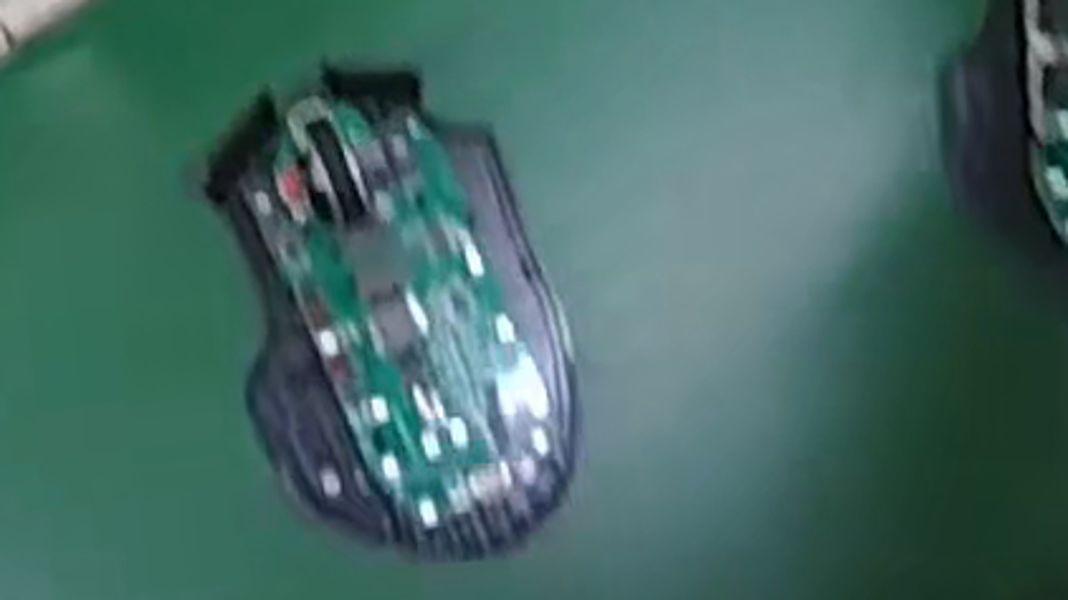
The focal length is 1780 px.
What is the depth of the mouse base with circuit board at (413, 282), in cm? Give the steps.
Opposite edges: (347, 68), (445, 561)
Physical size ≈ 11.7 cm
Apparent size = √((445 − 347)² + (561 − 68)²) = 503 px
Distance from the camera = focal length × physical size / apparent size = 1780 × 11.7 / 503 = 41.4 cm
